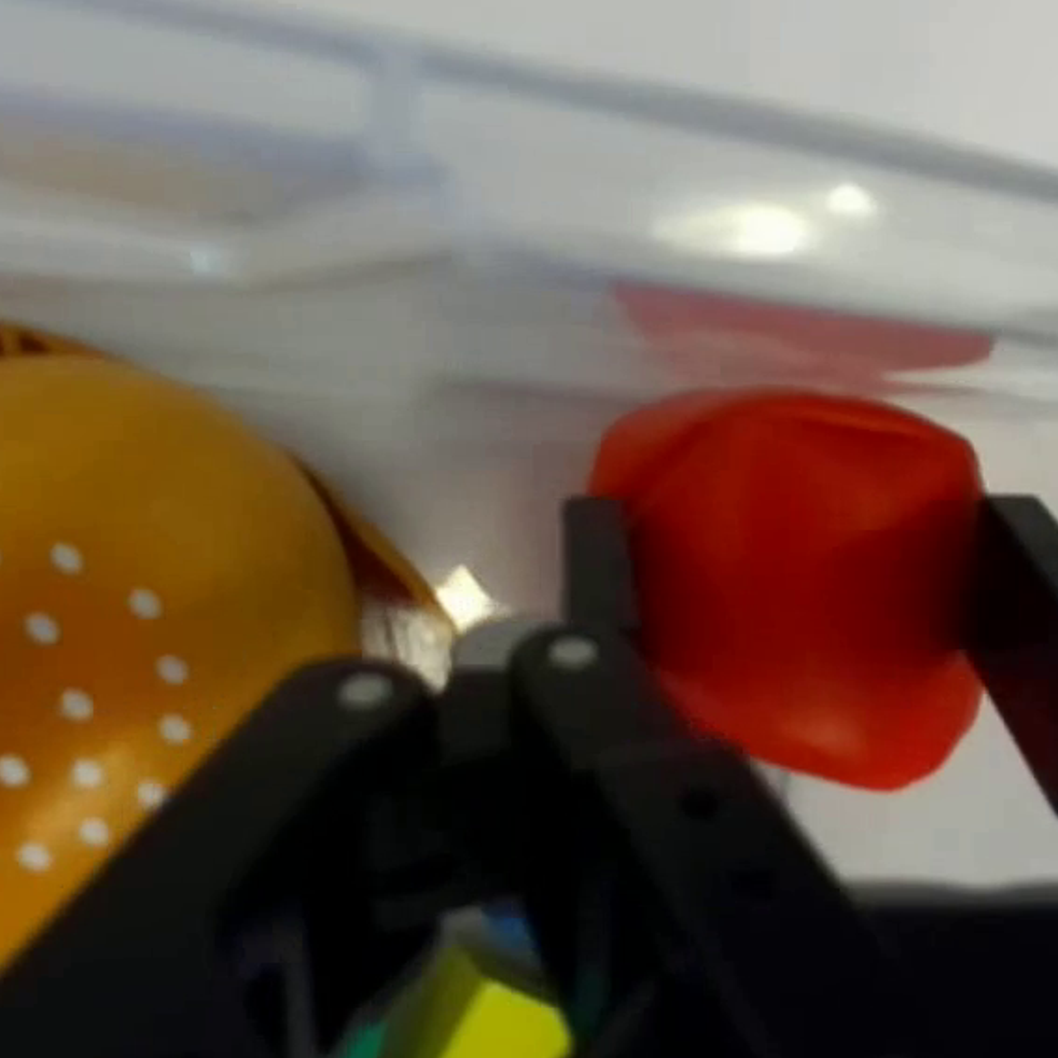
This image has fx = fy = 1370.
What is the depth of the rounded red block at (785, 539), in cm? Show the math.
Actual size ≈ 4.4 cm
Edges: (785, 390), (785, 769)
Size in the image = 769 − 390 = 379 px
Distance from the camera = focal length × actual size / size in the image = 1370 × 4.4 / 379 = 15.9 cm
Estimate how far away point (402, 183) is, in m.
0.07
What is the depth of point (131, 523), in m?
0.14
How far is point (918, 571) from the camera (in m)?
0.16
